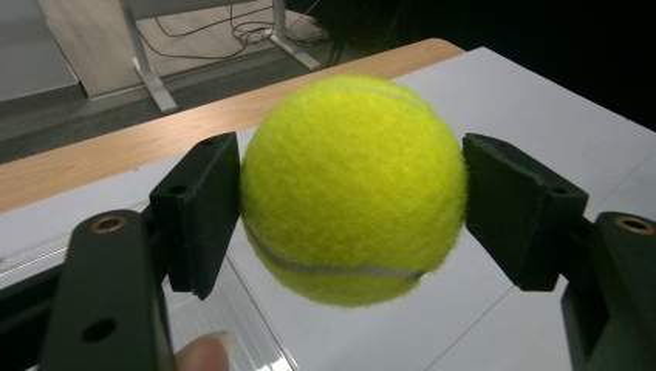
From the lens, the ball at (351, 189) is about 66 millimetres away.
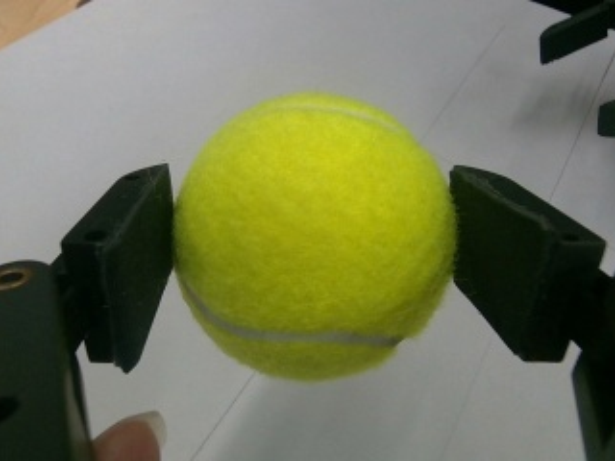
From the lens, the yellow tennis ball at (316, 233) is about 66 millimetres away.
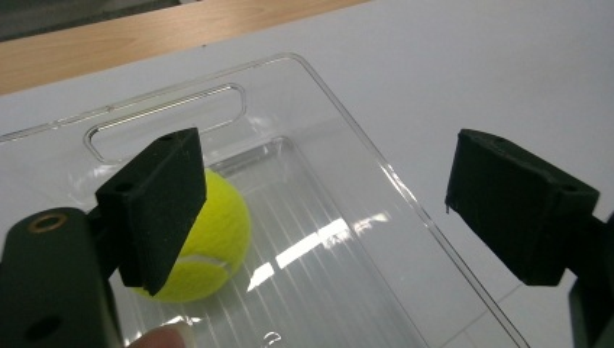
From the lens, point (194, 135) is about 96 millimetres away.
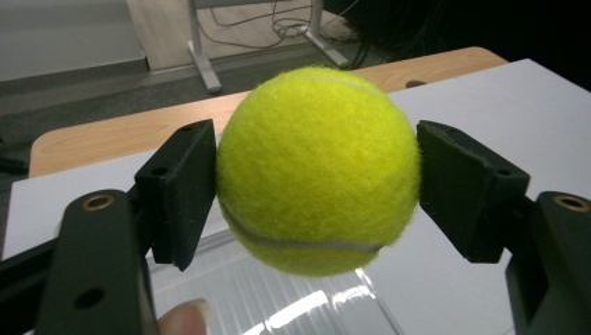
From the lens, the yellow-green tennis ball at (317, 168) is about 66 millimetres away.
